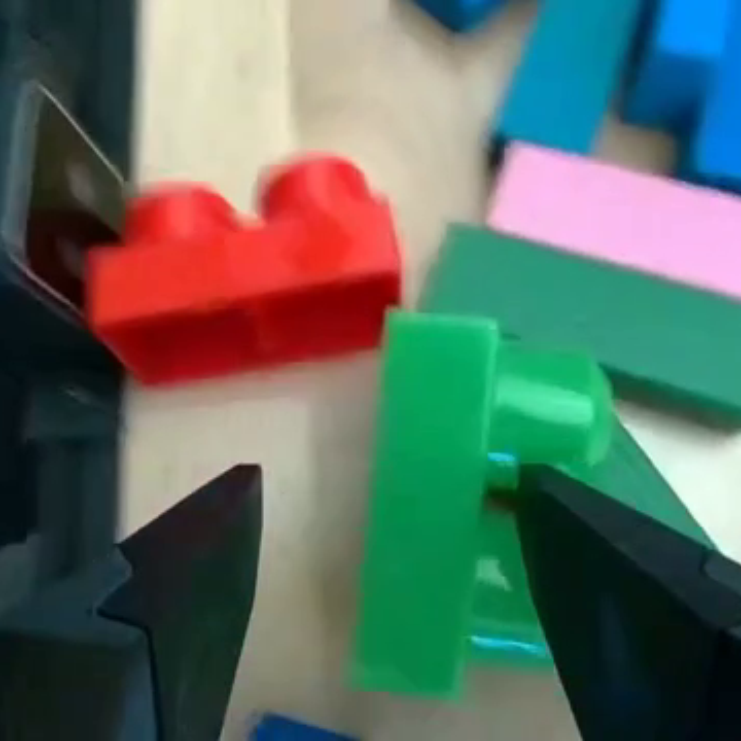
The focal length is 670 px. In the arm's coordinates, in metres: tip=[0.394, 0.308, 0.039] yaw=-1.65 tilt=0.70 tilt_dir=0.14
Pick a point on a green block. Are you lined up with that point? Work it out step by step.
Green block: at (437, 505)
Spot straight below the gripper: (390, 486)
Offset right in the image ≈ 0.007 m
Offset up in the image ≈ -0.003 m
Image right, in the arm's axes = (cos(yaw), sin(yaw)) = (cos(-1.65), sin(-1.65)) = (-0.079, -0.997)
Image up, in the arm's axes = (-sin(yaw), cos(yaw)) = (0.997, -0.079)
Move = offset right × image right + offset up × image up = 0.007 × (-0.079, -0.997) + (-0.003) × (0.997, -0.079) = (-0.004, -0.007) m
Goal = tip + move = (0.394, 0.308) + (-0.004, -0.007) = (0.390, 0.301) m
Length of the move = √((-0.004)² + (-0.007)²) = 0.008 m
Lined up (within 0.02 m)? 0.008 < 0.02, so yes
